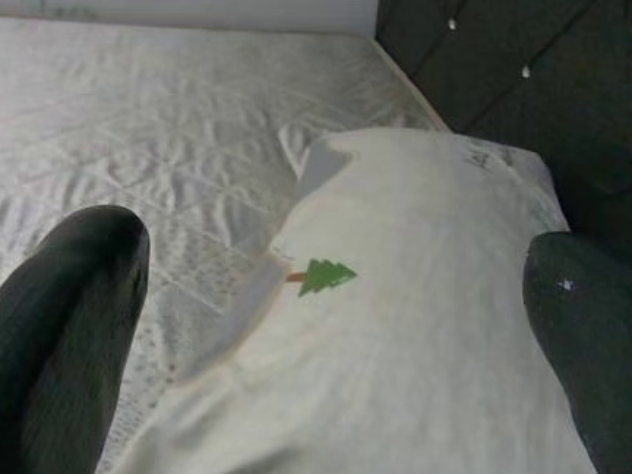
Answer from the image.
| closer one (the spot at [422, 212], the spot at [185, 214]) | the spot at [422, 212] |
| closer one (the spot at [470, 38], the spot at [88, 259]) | the spot at [88, 259] |
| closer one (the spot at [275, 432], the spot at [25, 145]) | the spot at [275, 432] |
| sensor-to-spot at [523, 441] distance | 39cm |
